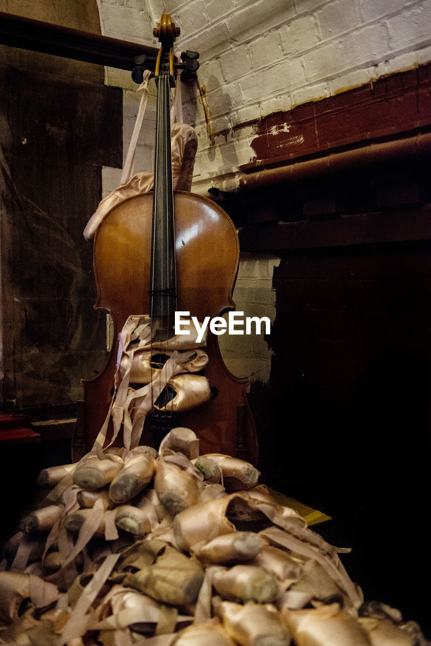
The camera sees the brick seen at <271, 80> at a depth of 2.2 m.
